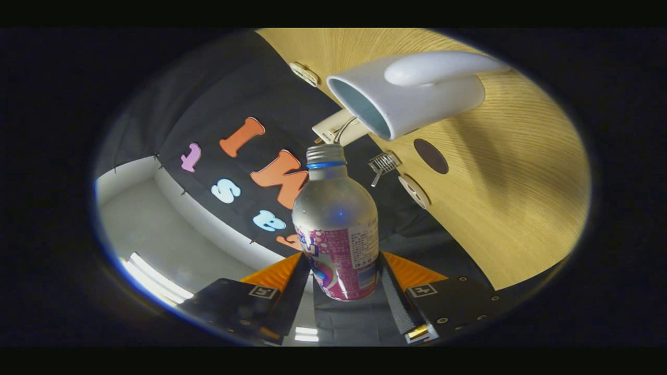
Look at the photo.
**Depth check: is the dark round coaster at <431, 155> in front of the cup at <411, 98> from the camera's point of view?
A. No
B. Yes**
A

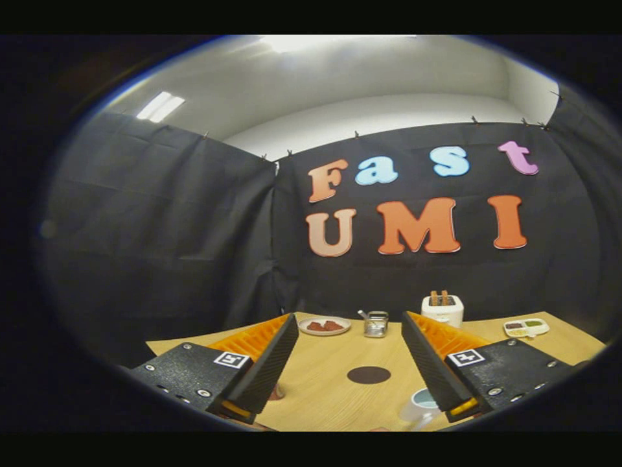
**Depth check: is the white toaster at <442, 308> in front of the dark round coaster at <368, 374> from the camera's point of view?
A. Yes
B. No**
B

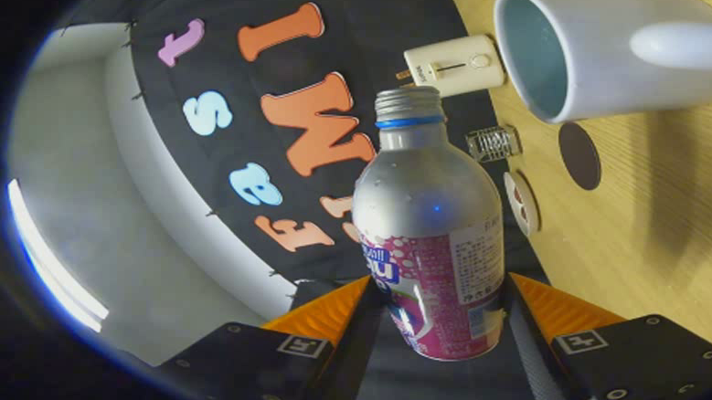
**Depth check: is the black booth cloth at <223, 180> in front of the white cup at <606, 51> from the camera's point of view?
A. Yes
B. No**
B

